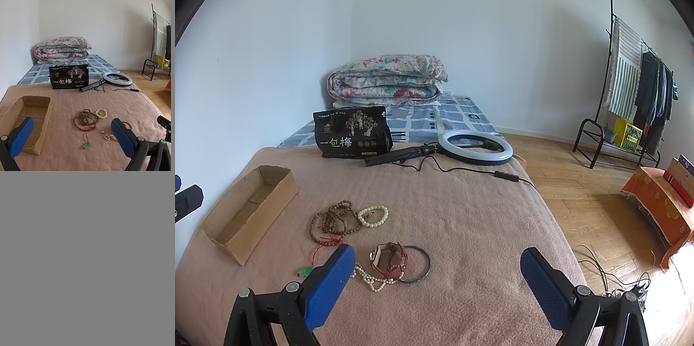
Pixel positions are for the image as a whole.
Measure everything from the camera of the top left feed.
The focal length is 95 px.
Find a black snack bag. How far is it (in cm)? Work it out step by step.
Position in the image: (69, 78)
Edge pixels: (49, 77), (88, 76)
Apparent span = sqrt((88 - 49)^2 + (77 - 76)^2) = 39 px
True span: about 23.8 cm
Depth = focal length * true span / apparent span = 95 * 23.8 / 39 = 58.0 cm
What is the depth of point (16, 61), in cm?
72.5
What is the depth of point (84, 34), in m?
1.435
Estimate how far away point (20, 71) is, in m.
0.816
